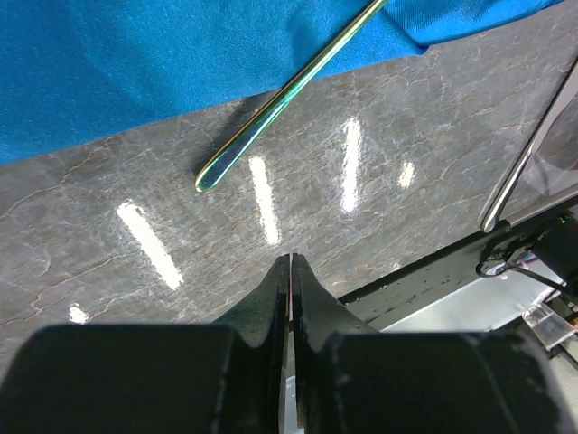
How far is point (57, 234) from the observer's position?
15.2 cm

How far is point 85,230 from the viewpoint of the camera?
15.7cm

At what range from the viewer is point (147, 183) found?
15.4 centimetres

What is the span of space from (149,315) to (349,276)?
165 mm

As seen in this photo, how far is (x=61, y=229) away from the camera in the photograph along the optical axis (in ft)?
0.496

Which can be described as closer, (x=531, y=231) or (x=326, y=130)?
(x=326, y=130)

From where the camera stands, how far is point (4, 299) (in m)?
0.164

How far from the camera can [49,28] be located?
0.087 metres

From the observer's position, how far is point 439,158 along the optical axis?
0.242 m

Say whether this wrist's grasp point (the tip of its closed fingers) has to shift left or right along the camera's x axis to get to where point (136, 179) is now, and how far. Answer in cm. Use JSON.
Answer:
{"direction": "left", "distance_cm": 6.5}

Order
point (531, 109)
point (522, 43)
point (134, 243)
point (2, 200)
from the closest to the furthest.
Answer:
point (2, 200) < point (134, 243) < point (522, 43) < point (531, 109)

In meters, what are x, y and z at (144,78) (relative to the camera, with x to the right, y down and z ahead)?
(-0.046, -0.043, 0.107)

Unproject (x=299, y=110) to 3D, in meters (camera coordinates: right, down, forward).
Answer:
(0.002, -0.050, 0.163)

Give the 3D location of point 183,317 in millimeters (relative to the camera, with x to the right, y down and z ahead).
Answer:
(-75, 67, 240)

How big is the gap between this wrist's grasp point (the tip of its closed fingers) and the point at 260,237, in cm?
6.9

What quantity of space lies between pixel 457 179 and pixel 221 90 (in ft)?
0.699

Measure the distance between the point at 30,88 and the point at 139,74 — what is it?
0.093ft

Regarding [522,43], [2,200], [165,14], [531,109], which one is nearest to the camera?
[165,14]

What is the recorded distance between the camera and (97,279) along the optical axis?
0.181 meters

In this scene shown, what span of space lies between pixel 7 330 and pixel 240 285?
0.127 metres

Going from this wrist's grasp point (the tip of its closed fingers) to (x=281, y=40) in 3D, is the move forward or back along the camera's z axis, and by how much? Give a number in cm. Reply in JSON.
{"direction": "back", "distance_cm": 3.0}

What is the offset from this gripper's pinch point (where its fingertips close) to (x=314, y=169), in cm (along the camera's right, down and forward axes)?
(1.3, -4.6, 4.6)

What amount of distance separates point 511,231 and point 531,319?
69.1 cm

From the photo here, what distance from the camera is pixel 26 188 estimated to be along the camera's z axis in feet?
0.434

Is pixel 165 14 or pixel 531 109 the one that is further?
pixel 531 109

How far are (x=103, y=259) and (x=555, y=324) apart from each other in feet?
3.527
